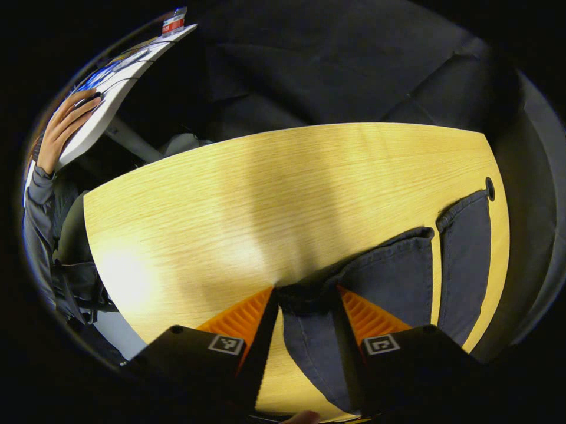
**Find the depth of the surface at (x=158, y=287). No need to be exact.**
It's roughly 0.12 m from the lens.

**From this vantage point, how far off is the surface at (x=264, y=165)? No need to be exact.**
0.14 m from the camera.

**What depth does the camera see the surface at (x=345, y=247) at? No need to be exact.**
I'd say 0.15 m.

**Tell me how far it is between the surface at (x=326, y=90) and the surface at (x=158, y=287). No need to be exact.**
It comes to 0.70 m.

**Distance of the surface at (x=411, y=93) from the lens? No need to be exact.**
Looks like 0.37 m.

